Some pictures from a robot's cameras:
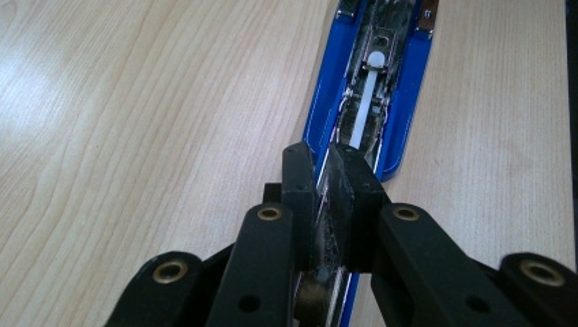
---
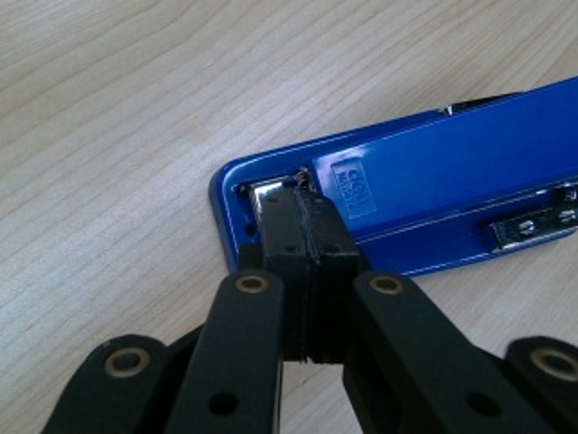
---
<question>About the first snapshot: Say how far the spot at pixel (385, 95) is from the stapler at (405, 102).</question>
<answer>2.5 cm</answer>
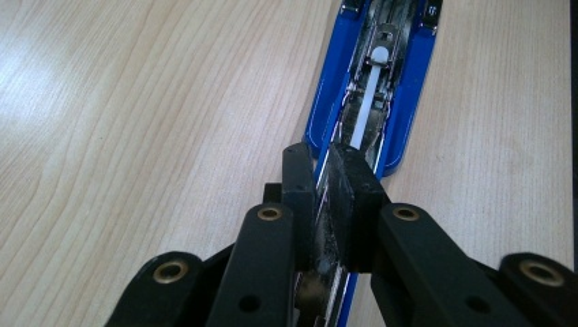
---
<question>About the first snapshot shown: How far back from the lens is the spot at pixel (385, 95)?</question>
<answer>12.8 cm</answer>
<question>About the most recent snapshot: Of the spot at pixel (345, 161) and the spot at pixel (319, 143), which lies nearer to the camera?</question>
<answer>The spot at pixel (345, 161)</answer>
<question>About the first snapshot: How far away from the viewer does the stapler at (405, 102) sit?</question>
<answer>14.7 cm</answer>
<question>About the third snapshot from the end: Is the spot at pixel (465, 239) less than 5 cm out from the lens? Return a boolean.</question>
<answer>False</answer>
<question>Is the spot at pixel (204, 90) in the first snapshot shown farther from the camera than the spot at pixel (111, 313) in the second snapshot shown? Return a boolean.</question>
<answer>True</answer>
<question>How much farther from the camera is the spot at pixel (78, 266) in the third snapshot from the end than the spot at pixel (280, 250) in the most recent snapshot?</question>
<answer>7.5 cm</answer>
